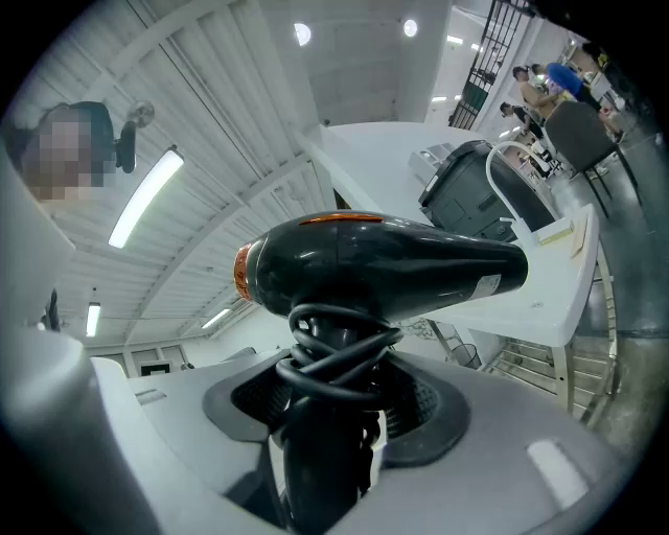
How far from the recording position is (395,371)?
0.247 ft

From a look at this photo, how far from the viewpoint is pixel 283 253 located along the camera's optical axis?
0.096 meters

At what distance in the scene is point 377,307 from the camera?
0.316 feet

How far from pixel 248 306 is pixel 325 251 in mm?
5116

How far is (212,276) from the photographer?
2779mm

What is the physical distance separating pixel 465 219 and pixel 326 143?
52.69 inches

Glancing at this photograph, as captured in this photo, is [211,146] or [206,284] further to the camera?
[206,284]

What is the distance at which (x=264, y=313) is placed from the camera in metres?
4.536

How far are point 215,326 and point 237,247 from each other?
345.8cm

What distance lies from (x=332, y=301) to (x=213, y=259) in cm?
321.0

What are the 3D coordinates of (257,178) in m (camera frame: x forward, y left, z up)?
(1.767, 0.982, 1.201)

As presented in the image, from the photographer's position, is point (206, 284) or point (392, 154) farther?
point (206, 284)

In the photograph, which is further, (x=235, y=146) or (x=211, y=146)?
(x=235, y=146)

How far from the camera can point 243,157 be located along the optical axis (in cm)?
140.7

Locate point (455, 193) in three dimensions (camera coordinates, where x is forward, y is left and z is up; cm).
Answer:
(74.9, -72.8, 45.7)

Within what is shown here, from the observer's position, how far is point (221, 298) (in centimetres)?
339.4

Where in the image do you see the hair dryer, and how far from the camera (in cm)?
(375, 270), 8.8 cm

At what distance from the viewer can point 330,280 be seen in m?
0.092
